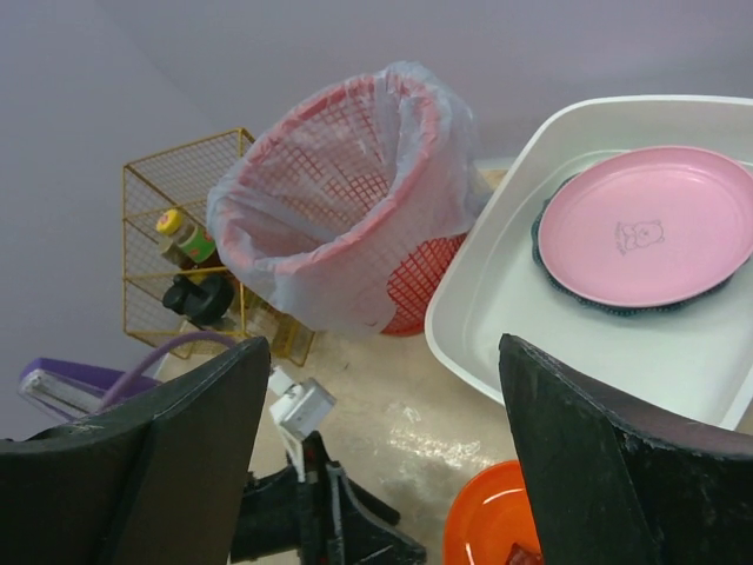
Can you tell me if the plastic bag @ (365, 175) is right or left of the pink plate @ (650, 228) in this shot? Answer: left
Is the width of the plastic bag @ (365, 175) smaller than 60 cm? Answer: yes
